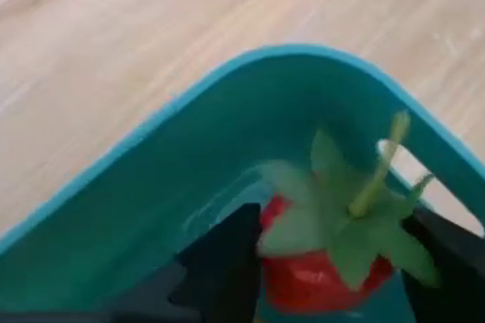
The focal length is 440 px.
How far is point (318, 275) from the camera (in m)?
0.086
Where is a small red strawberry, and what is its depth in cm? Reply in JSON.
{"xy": [335, 244], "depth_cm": 8.2}
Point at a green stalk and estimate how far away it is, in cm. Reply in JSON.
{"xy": [359, 205], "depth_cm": 8.4}
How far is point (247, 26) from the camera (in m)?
0.160
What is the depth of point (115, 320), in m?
0.035
